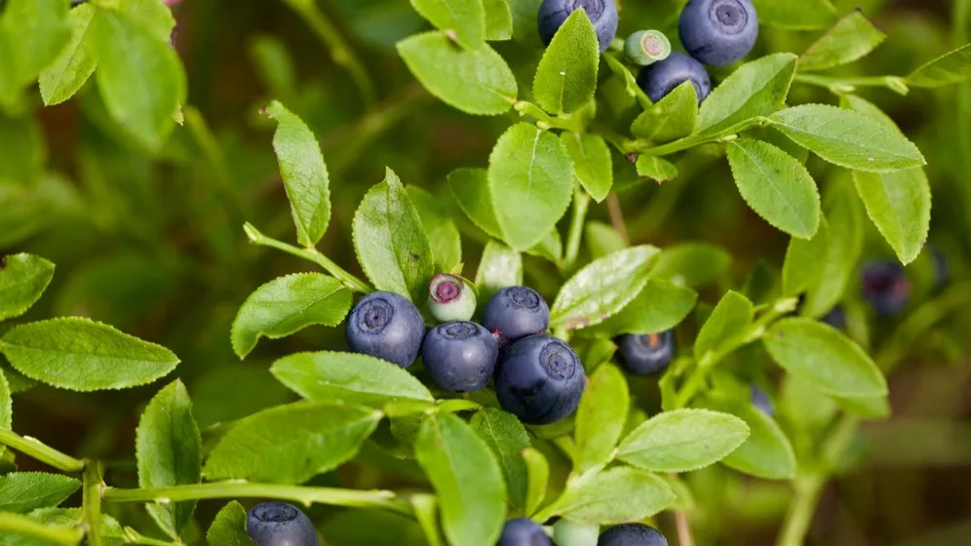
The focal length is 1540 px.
So how far away from us is the berry cluster near column 476, row 346 in this picture? Measure in inches.

roughly 5.4 inches

I'd like to know the distance between the blueberry near column 539, row 379 and the stem near column 262, row 493. Measure in inches.

roughly 1.0 inches

Tell me the distance from the viewpoint to the blueberry near column 539, row 379. Measure in inches.

roughly 5.4 inches

